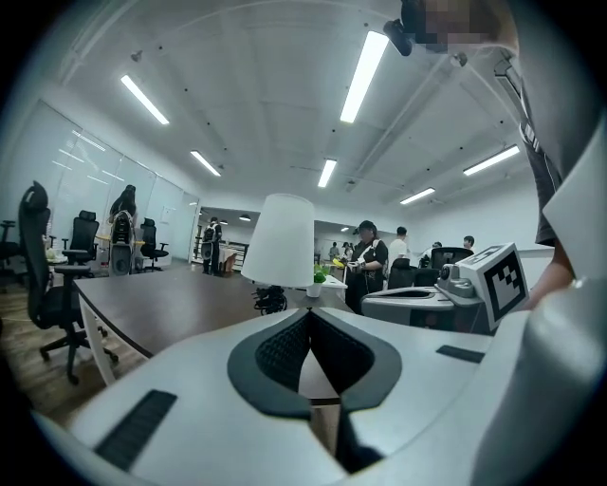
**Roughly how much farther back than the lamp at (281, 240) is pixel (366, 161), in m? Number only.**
2.9

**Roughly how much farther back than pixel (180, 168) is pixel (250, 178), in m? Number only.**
1.5

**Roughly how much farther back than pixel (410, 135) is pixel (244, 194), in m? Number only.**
2.6

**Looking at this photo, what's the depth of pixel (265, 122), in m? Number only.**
2.6

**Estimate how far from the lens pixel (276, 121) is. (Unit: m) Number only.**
2.5

